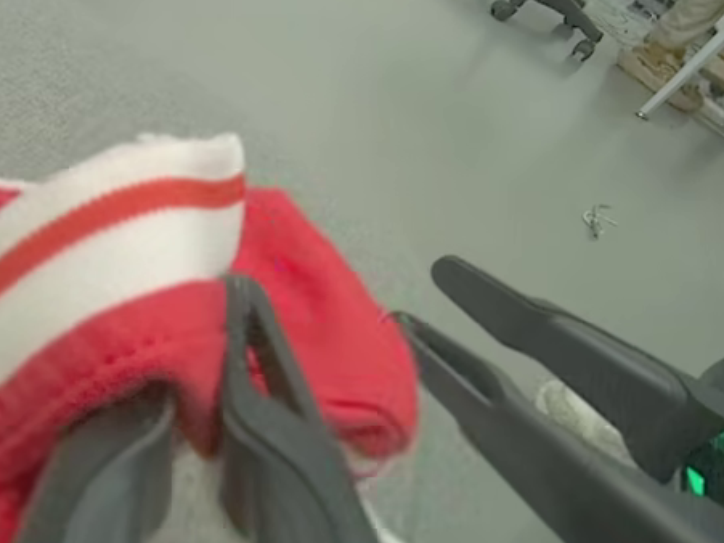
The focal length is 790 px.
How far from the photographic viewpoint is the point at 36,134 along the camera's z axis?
1.063ft

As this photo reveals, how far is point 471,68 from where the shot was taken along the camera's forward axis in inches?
88.29

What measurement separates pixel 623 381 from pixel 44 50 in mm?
312

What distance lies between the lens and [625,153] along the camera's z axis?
2.35 metres

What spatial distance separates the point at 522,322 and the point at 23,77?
0.843 ft

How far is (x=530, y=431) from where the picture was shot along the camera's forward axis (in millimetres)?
180

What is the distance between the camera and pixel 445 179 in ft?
5.55

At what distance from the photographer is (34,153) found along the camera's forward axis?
0.32 m

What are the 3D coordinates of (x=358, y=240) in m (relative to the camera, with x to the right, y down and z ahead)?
(-0.003, -0.017, 0.422)

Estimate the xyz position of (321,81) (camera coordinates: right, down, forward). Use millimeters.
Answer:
(-88, -410, 1706)

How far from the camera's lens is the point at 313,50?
70.69 inches

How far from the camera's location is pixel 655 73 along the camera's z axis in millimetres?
2807

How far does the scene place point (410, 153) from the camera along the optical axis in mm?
1698

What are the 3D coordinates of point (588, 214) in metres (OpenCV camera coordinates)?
(0.491, -0.129, 1.923)
